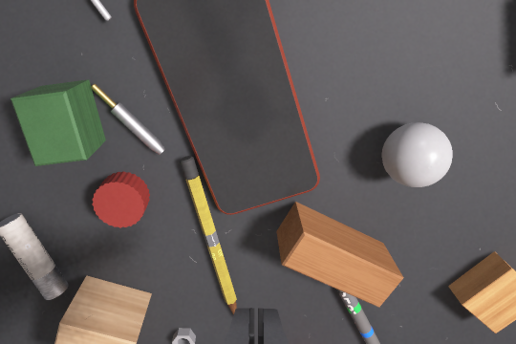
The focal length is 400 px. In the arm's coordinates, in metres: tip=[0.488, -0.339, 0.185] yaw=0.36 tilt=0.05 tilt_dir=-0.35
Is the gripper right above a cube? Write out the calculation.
Cube: at (103, 314)
Where the gripper would land: (250, 193)
Offset right in the image ≈ -0.103 m
Offset up in the image ≈ -0.080 m
Image right, in the arm's axes = (cos(yaw), sin(yaw)) = (cos(0.36), sin(0.36)) = (0.936, 0.352)
Image up, in the arm's axes = (-sin(yaw), cos(yaw)) = (-0.352, 0.936)
Move = offset right × image right + offset up × image up = -0.103 × (0.936, 0.352) + (-0.080) × (-0.352, 0.936) = (-0.068, -0.111) m
New position = tip + move = (0.488, -0.339) + (-0.068, -0.111) = (0.420, -0.450) m
Distance to move = √((-0.068)² + (-0.111)²) = 0.130 m
Lined up (within 0.02 m)? 0.130 ≥ 0.02, so no
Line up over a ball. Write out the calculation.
Ball: at (417, 155)
Where the gripper would land: (250, 193)
Offset right in the image ≈ 0.093 m
Offset up in the image ≈ 0.038 m
Image right, in the arm's axes = (cos(yaw), sin(yaw)) = (cos(0.36), sin(0.36)) = (0.936, 0.352)
Image up, in the arm's axes = (-sin(yaw), cos(yaw)) = (-0.352, 0.936)
Move = offset right × image right + offset up × image up = 0.093 × (0.936, 0.352) + 0.038 × (-0.352, 0.936) = (0.074, 0.068) m
New position = tip + move = (0.488, -0.339) + (0.074, 0.068) = (0.562, -0.271) m
Distance to move = √(0.074² + 0.068²) = 0.100 m
Lined up before the move (within 0.02 m)? 0.100 ≥ 0.02, so no
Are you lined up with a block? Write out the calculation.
Block: at (336, 255)
Where the gripper would land: (250, 193)
Offset right in the image ≈ 0.052 m
Offset up in the image ≈ -0.026 m
Image right, in the arm's axes = (cos(yaw), sin(yaw)) = (cos(0.36), sin(0.36)) = (0.936, 0.352)
Image up, in the arm's axes = (-sin(yaw), cos(yaw)) = (-0.352, 0.936)
Move = offset right × image right + offset up × image up = 0.052 × (0.936, 0.352) + (-0.026) × (-0.352, 0.936) = (0.058, -0.006) m
New position = tip + move = (0.488, -0.339) + (0.058, -0.006) = (0.546, -0.345) m
Distance to move = √(0.058² + (-0.006)²) = 0.058 m
Lined up (within 0.02 m)? 0.058 ≥ 0.02, so no
